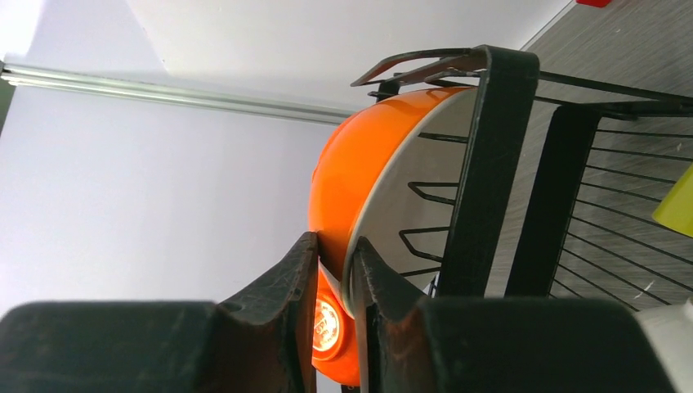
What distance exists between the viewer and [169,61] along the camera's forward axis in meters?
0.676

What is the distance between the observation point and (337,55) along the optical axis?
60.7 centimetres

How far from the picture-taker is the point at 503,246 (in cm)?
51.3

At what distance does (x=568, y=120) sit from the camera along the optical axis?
33.6 cm

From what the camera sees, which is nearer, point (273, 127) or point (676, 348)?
point (676, 348)

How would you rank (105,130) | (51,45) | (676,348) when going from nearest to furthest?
(676,348), (51,45), (105,130)

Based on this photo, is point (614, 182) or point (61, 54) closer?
point (614, 182)

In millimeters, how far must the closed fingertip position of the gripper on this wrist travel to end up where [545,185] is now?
297

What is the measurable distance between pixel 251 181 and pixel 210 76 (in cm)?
22.9

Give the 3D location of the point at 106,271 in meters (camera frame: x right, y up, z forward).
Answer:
(-0.470, -0.141, 0.700)

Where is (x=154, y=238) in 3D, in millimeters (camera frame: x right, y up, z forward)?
(-386, -78, 724)

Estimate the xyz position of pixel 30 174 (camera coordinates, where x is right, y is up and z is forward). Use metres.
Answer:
(-0.631, 0.053, 0.707)

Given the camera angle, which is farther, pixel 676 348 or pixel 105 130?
pixel 105 130

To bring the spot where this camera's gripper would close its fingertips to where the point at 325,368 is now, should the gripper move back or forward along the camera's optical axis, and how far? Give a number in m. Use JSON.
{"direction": "forward", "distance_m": 0.121}

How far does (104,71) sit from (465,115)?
0.822 m

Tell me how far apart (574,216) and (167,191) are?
0.719 m

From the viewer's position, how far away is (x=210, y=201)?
754 mm

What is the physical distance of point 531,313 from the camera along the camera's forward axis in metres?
0.034

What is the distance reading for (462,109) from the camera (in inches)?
5.98

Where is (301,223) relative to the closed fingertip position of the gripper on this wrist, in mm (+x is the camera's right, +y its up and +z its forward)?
(-87, -31, 628)

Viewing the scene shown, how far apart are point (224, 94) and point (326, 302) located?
64.0 cm

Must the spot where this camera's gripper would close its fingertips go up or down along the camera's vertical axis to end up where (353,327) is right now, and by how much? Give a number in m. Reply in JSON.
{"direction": "down", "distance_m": 0.075}

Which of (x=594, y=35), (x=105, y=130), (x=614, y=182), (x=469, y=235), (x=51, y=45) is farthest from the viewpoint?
(x=105, y=130)

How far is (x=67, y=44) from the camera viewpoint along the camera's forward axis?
0.648 metres

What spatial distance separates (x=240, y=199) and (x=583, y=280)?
0.624m

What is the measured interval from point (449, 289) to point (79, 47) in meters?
0.810

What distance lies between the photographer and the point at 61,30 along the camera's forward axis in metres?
0.612
